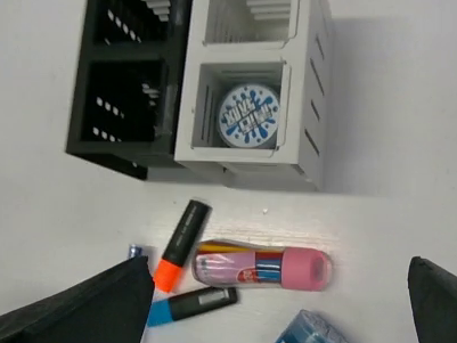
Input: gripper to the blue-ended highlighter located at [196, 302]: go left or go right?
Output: Left
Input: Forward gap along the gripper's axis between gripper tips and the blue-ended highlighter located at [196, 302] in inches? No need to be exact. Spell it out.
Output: Six inches
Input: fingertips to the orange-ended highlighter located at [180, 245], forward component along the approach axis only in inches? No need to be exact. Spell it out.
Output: Eight inches
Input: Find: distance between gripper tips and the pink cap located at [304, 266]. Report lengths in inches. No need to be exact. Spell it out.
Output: Eleven inches
